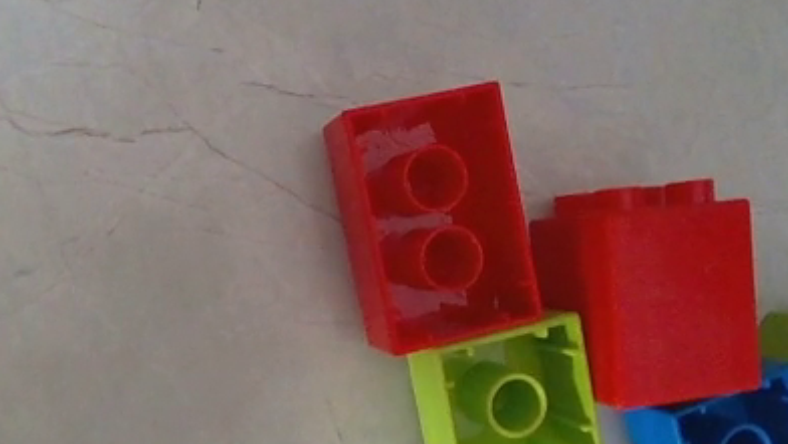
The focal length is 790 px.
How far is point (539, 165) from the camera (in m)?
0.179
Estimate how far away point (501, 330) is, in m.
0.154
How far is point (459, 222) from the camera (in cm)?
16.1
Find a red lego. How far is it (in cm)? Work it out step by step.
Position in the image: (427, 183)
Edges: (409, 99), (457, 340)
Span in the image = sqrt((457 - 409)^2 + (340 - 99)^2) = 246 px
Physical span: about 4.8 cm
Distance from the camera = focal length * physical span / span in the image = 790 * 4.8 / 246 = 15.4 cm
